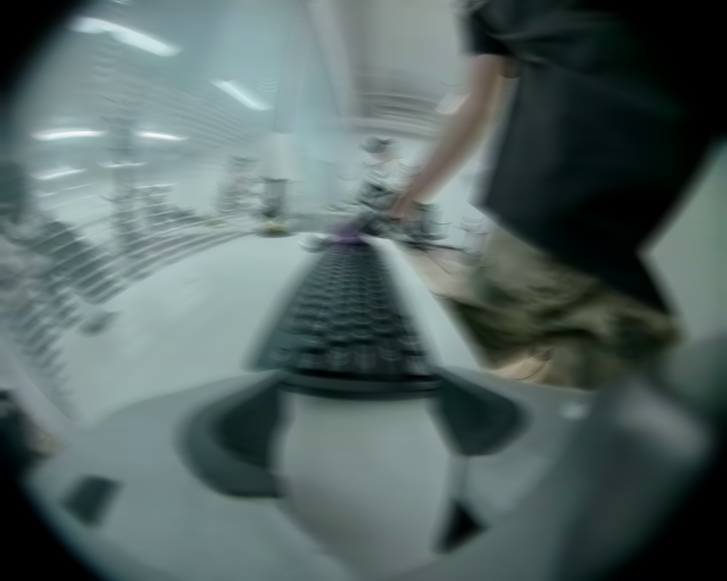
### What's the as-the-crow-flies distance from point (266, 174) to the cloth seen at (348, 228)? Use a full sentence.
The straight-line distance between point (266, 174) and the cloth seen at (348, 228) is 0.37 m.

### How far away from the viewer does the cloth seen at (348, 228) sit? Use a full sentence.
The z-distance from the camera to the cloth seen at (348, 228) is 0.46 m.

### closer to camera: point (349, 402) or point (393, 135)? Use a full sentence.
Comparing how far point (349, 402) and point (393, 135) are from the camera, the nearer is point (349, 402).

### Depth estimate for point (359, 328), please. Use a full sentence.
The camera is separated from point (359, 328) by 0.15 m.

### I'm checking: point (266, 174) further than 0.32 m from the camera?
yes

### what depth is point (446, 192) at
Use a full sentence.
Point (446, 192) has a depth from the camera of 3.66 m.

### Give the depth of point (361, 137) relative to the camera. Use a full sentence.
Looking through the camera, point (361, 137) is about 3.12 m away.

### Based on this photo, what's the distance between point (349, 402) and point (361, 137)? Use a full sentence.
The real-world distance between point (349, 402) and point (361, 137) is approximately 4.60 m.

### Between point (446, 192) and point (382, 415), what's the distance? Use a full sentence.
Measured in 3D, the distance from point (446, 192) to point (382, 415) is 4.79 m.

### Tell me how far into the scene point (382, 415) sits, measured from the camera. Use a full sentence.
The range from the camera to point (382, 415) is 0.10 m.

